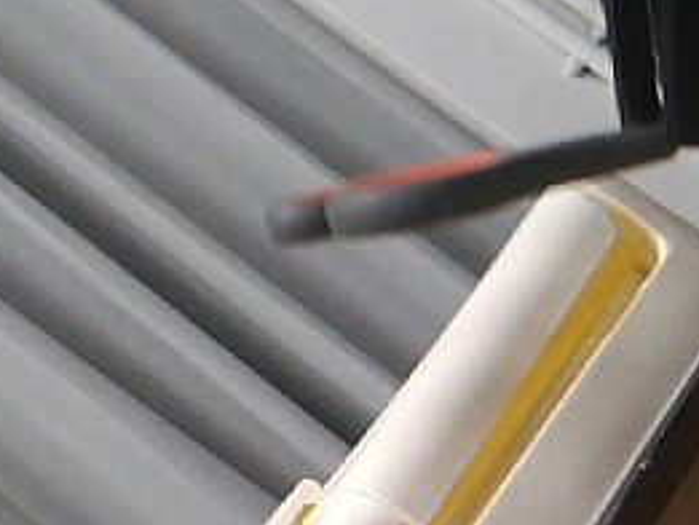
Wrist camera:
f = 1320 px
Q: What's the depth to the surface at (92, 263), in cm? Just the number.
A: 96.1
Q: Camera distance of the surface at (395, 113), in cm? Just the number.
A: 110.9
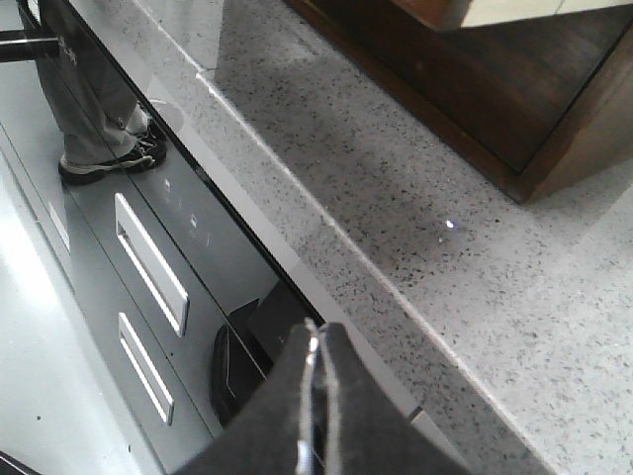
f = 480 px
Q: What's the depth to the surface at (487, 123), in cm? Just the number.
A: 28.9
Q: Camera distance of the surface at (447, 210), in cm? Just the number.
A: 26.8
